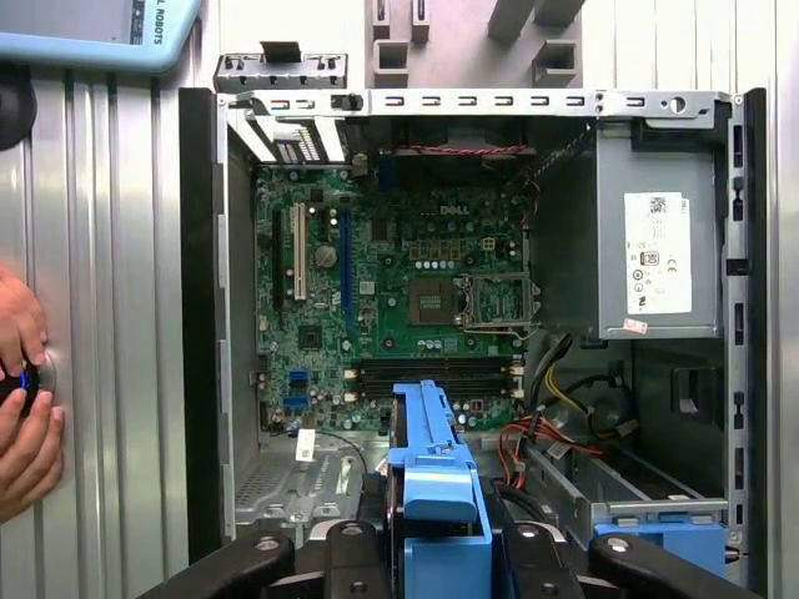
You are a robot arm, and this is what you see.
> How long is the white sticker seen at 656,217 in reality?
roughly 3.1 inches
